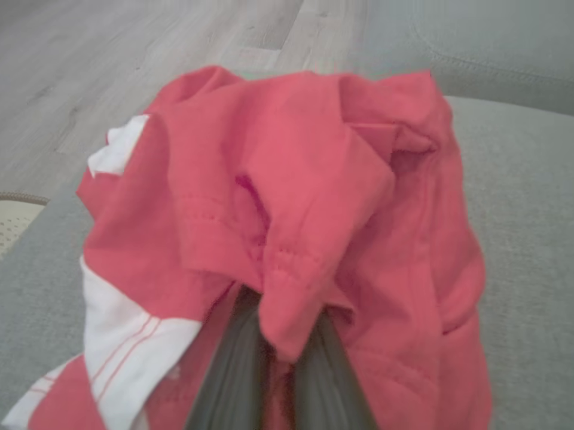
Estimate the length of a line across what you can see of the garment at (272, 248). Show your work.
Physical size: about 14.4 cm
Endpoints: (84, 248), (479, 248)
Size in pixels = 479 - 84 = 395 px
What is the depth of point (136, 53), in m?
0.978
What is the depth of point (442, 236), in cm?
9.8
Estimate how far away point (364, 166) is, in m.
0.081
